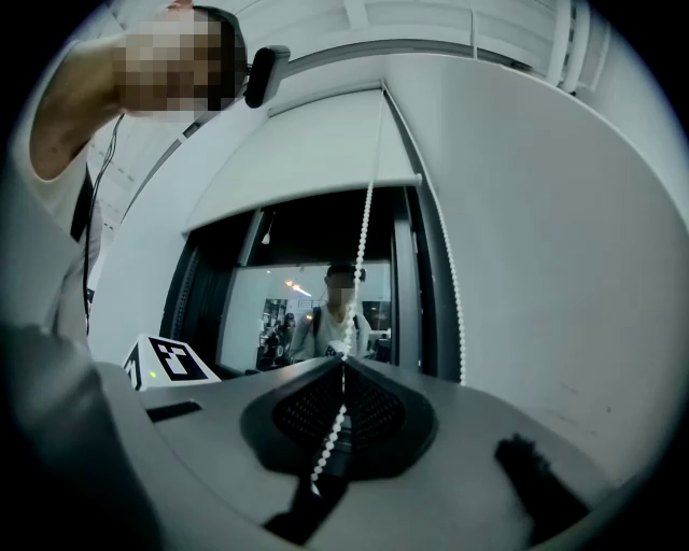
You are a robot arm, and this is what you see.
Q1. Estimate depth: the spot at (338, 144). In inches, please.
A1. Approximately 14.8 inches

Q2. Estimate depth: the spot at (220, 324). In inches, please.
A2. Approximately 20.8 inches

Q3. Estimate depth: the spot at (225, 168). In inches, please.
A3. Approximately 20.6 inches

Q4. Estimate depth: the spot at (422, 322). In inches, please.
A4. Approximately 9.1 inches

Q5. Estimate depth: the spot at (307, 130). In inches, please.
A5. Approximately 18.3 inches

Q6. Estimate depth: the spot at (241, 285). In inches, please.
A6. Approximately 23.3 inches

